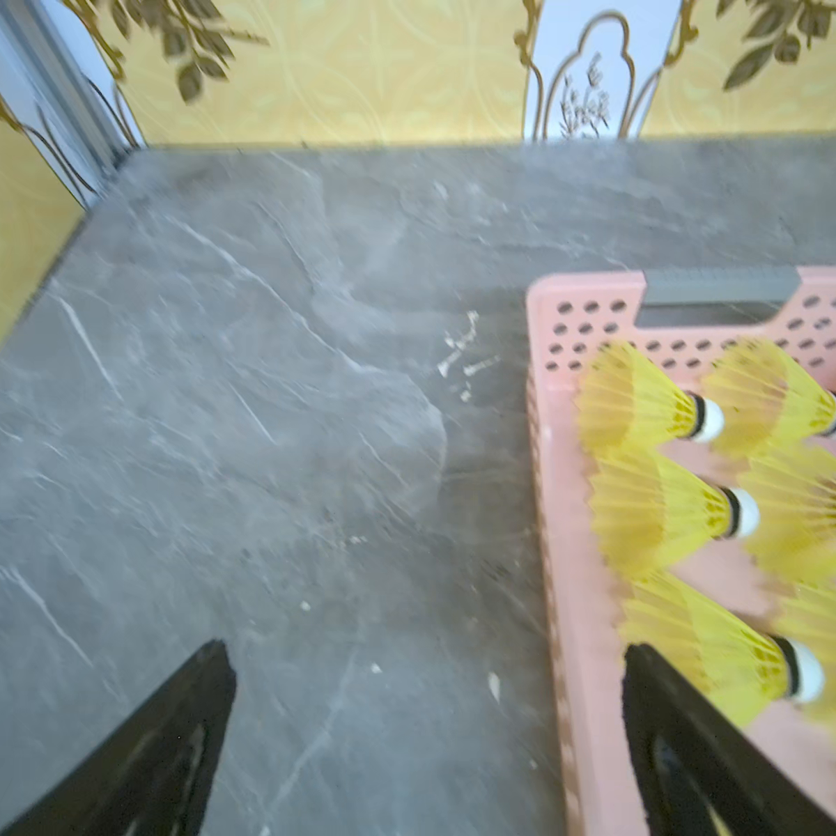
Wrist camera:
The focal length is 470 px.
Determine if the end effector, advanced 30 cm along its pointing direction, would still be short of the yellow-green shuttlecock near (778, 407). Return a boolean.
False

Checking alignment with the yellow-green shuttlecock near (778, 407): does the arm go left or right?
Right.

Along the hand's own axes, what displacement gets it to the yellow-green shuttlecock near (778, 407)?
Right by 19.6 cm, down by 2.8 cm and forward by 16.3 cm.

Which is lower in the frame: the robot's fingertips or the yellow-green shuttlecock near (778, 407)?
The robot's fingertips.

